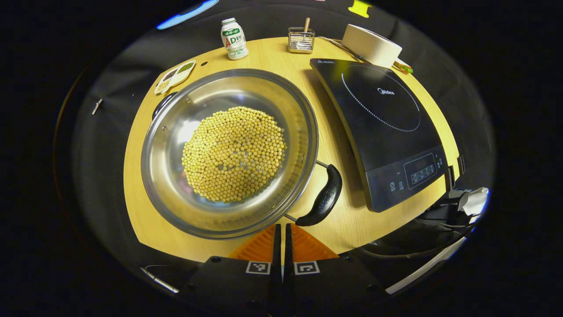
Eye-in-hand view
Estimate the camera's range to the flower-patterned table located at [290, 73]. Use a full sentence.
I'd need a view that shows the flower-patterned table, and this one doesn't.
how far away is the point at [245, 186] from the camera in this shot
Use a full sentence.
The point at [245, 186] lies at roughly 201 millimeters from the camera.
Are the camera and the wooden table located at [343, 224] less than 300 millimeters apart?
Yes.
Please report the distance between the lens and the wide steel pot. Use a full sentence.
Along the camera's viewing axis, the wide steel pot is 177 millimeters out.
Where in the image do you see the black induction cooktop, and how far from the camera (in mm)?
[378, 127], 176 millimeters
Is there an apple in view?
No.
